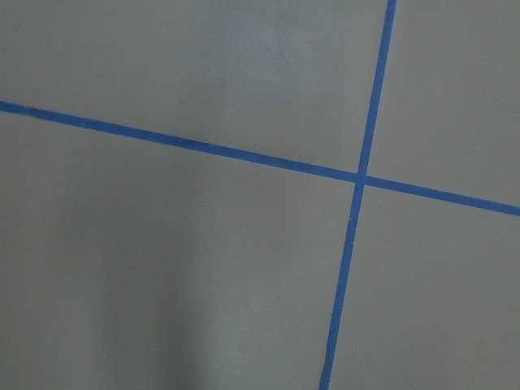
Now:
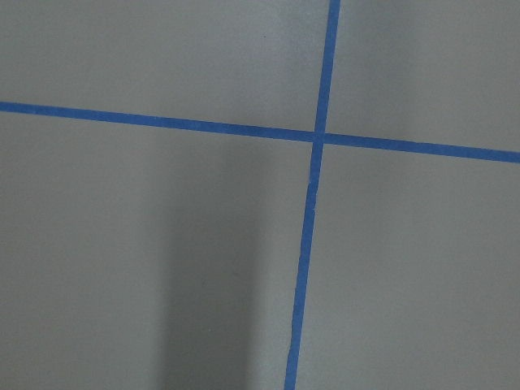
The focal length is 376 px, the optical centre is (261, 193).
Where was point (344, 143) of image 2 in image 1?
[381, 186]
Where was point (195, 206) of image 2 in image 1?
[243, 233]
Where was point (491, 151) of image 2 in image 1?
[497, 204]
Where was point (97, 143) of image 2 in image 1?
[150, 164]
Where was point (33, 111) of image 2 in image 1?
[84, 125]
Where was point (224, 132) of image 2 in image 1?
[276, 165]
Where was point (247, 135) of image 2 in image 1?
[297, 170]
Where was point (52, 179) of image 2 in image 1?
[99, 196]
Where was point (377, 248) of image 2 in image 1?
[403, 281]
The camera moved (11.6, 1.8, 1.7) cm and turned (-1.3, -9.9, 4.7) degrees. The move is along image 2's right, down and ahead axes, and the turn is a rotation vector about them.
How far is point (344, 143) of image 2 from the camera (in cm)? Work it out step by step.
Match in image 1: (381, 186)
Lens distortion: small
With the camera's turn undone = (381, 186) rotated by (1.3, 9.9, -4.7) degrees = (456, 163)
Shift in x = 456 - 344 = 112 px
Pixels from centre = 456 - 261 = 195 px
Depth = (focal length · move right - pixels from centre · move ahead) / shift = (376 · 11.6 - 195 · 1.7) / 112 = (4361.6 - 331.5) / 112 = 4030.1 / 112 = 36.0 cm
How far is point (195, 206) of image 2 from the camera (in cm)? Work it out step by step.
Match in image 1: (243, 233)
Lens distortion: small
With the camera's turn undone = (243, 233) rotated by (1.3, 9.9, -4.7) degrees = (311, 223)
Shift in x = 311 - 195 = 116 px
Pixels from centre = 311 - 261 = 50 px
Depth = (focal length · move right - pixels from centre · move ahead) / shift = (376 · 11.6 - 50 · 1.7) / 116 = (4361.6 - 85) / 116 = 4276.6 / 116 = 36.9 cm
